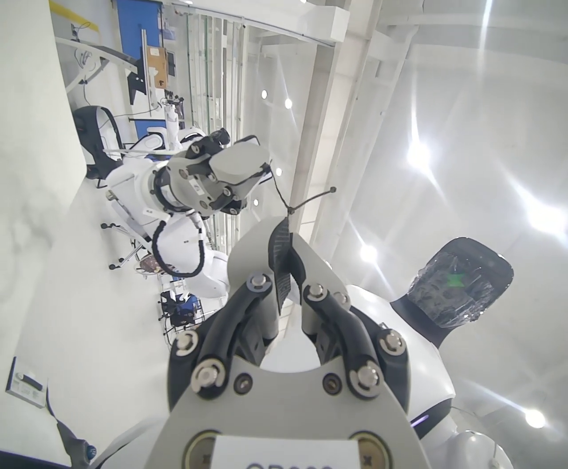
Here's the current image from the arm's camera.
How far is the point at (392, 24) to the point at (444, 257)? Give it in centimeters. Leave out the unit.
474

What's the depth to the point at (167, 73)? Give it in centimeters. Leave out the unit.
189

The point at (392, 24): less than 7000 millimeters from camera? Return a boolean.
True

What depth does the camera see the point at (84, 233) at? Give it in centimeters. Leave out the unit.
188

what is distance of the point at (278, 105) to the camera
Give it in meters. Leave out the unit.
5.07

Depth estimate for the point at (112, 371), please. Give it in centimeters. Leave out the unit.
188

